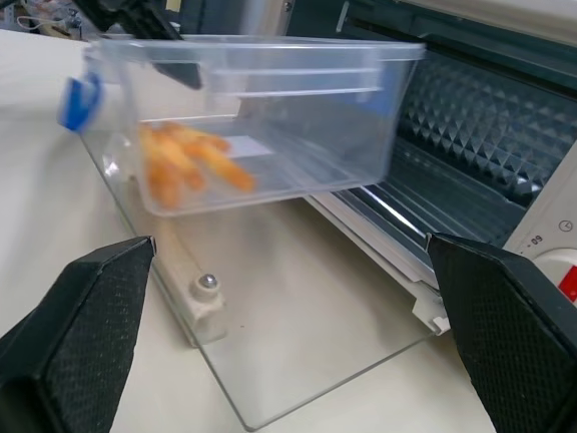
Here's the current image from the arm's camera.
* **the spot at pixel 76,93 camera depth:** 342 millimetres
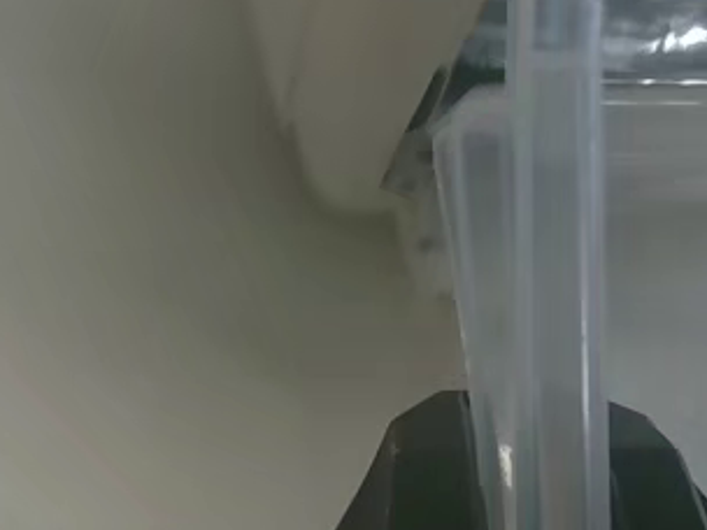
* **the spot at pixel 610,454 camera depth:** 72 millimetres
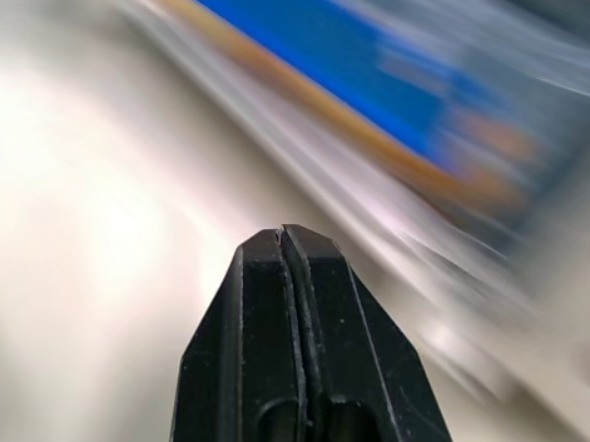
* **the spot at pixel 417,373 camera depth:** 63 millimetres
